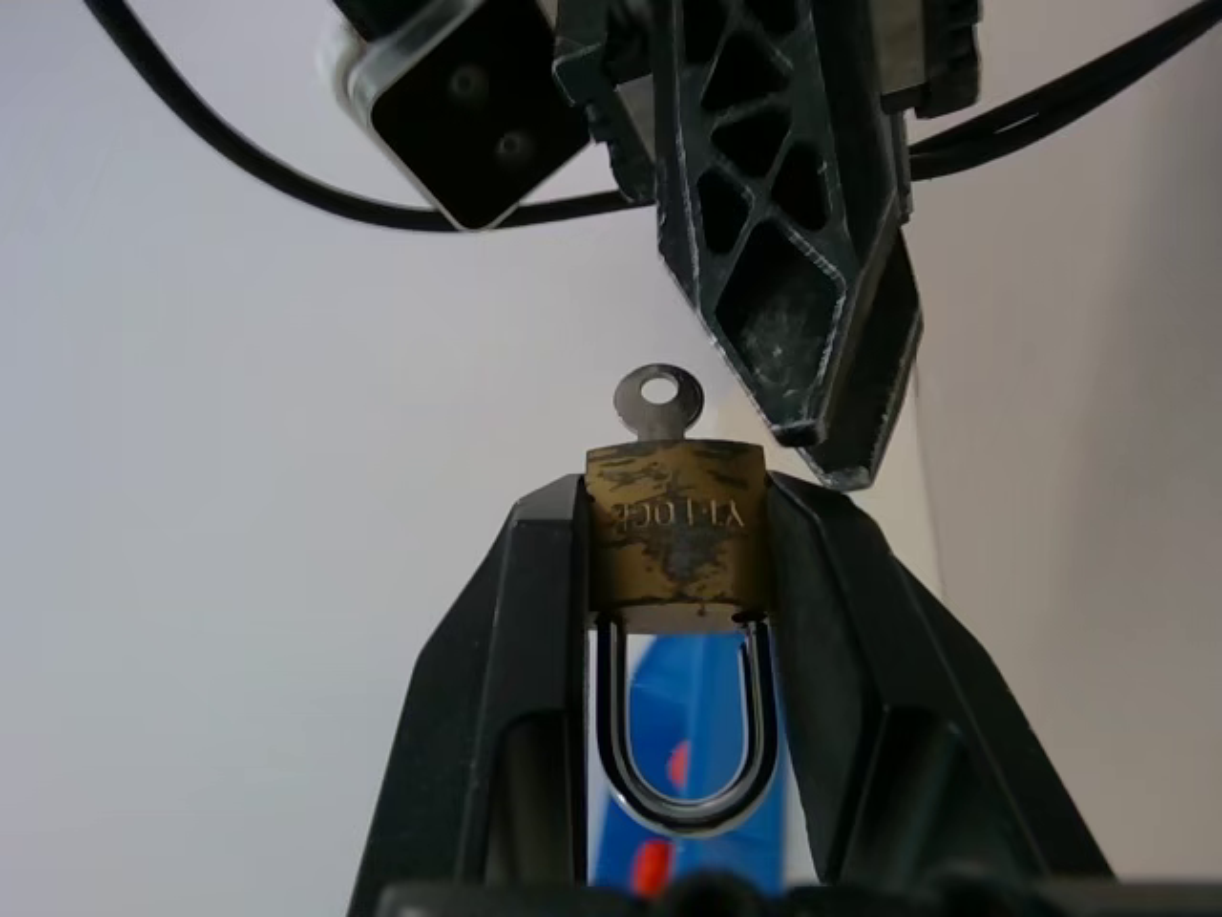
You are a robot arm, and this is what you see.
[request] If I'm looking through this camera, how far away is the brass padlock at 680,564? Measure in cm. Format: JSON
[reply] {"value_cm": 9}
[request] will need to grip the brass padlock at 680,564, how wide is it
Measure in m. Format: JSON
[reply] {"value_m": 0.02}
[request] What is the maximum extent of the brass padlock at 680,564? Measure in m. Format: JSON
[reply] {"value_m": 0.03}
